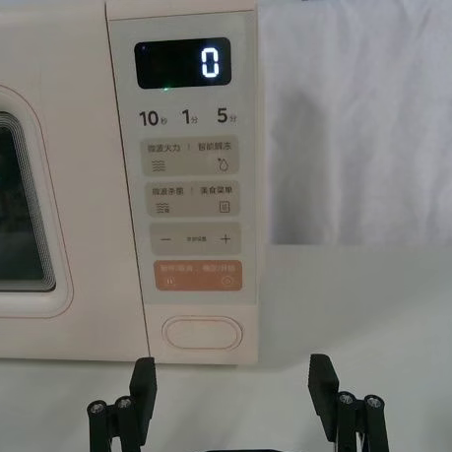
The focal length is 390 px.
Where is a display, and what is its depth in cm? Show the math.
Pixel: (183, 62)
Endpoints: (136, 66), (230, 60)
Size in the image = √((230 - 136)² + (66 - 60)²) = 94 px
True size ≈ 5.2 cm
Distance = focal length × true size / size in the image = 390 × 5.2 / 94 = 21.6 cm
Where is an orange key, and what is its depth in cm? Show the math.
Pixel: (199, 275)
Endpoints: (155, 275), (241, 275)
Size in the image = 241 - 155 = 86 px
True size ≈ 5.8 cm
Distance = focal length × true size / size in the image = 390 × 5.8 / 86 = 26.3 cm
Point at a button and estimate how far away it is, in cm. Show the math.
Pixel: (201, 332)
Endpoints: (161, 332), (242, 334)
Size in the image = √((242 - 161)² + (334 - 332)²) = 81 px
True size ≈ 5.8 cm
Distance = focal length × true size / size in the image = 390 × 5.8 / 81 = 27.9 cm
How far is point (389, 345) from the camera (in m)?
0.323
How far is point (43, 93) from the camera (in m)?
0.224
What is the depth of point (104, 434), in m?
0.135
